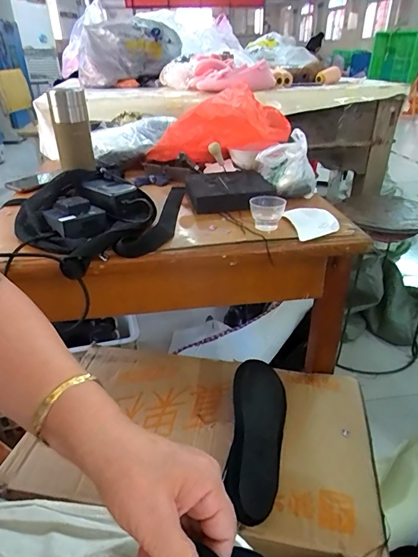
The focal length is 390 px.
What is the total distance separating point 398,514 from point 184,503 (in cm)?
83.3

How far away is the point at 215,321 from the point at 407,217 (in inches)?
24.01

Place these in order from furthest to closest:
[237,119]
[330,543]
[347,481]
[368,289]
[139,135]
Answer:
[368,289] → [139,135] → [237,119] → [347,481] → [330,543]

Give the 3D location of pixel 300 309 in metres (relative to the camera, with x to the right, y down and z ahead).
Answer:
(0.268, 0.090, 1.139)

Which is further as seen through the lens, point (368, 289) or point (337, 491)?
point (368, 289)

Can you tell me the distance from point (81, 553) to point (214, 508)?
0.475 feet

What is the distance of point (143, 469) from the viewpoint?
24.7 cm

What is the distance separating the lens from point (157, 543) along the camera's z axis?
0.750 ft

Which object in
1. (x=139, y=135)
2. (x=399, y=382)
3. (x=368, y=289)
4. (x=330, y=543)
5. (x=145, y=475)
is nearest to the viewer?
(x=145, y=475)

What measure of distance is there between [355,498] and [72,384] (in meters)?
0.447

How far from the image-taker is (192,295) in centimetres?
61.4

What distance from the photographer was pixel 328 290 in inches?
26.49

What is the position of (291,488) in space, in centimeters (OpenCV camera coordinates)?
(11.6, 29.5, 54.5)

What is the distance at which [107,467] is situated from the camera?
0.248 m

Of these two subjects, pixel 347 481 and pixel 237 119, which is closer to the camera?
pixel 347 481

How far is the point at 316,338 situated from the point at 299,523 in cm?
32.5

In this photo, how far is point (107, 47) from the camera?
1.247 m

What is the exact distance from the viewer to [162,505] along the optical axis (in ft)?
0.777

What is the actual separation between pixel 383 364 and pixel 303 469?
27.98 inches

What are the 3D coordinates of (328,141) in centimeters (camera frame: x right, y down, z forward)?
(35.3, -40.5, 114.8)

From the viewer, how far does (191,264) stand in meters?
0.577

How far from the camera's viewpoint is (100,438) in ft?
0.841

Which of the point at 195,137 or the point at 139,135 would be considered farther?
the point at 139,135
